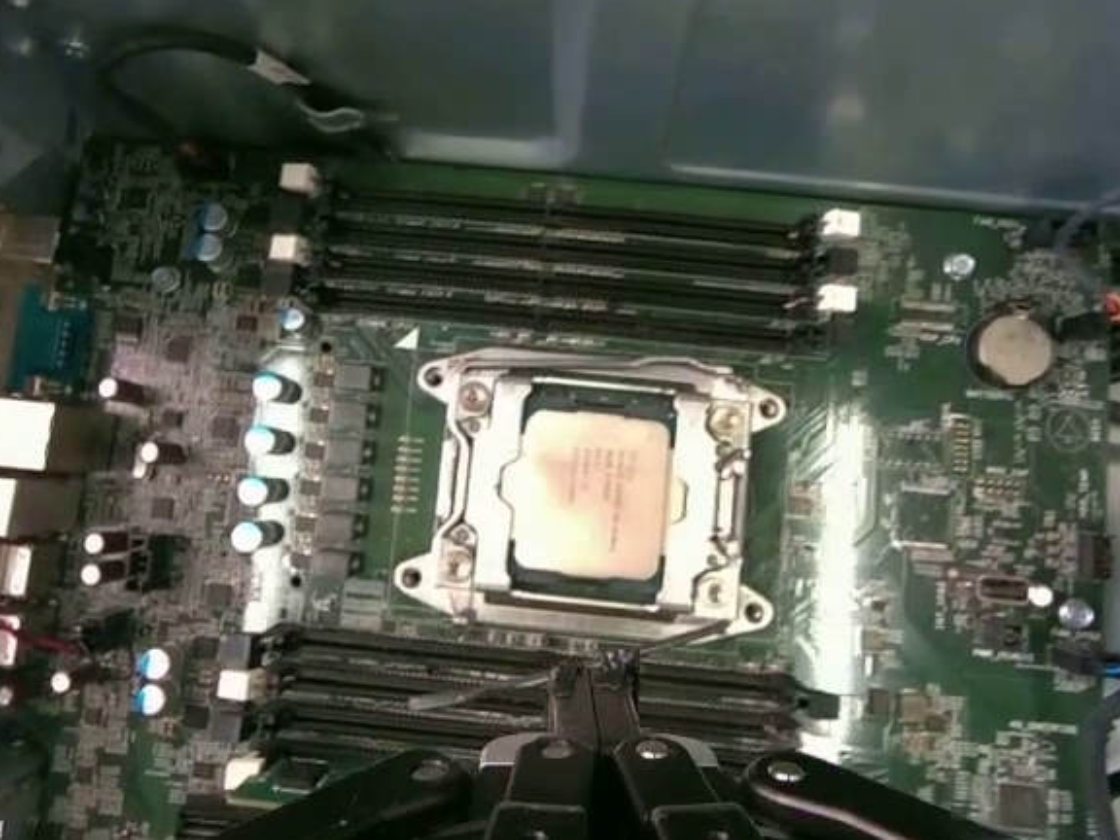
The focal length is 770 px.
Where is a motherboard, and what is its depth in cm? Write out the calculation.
Position in the image: (461, 424)
Endpoints: (84, 494), (1103, 494)
Size in the image = 1103 − 84 = 1019 px
True size ≈ 28.9 cm
Distance from the camera = focal length × true size ÷ size in the image = 770 × 28.9 ÷ 1019 = 21.8 cm
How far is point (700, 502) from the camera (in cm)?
20.9
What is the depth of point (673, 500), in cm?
20.9
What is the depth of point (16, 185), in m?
0.205
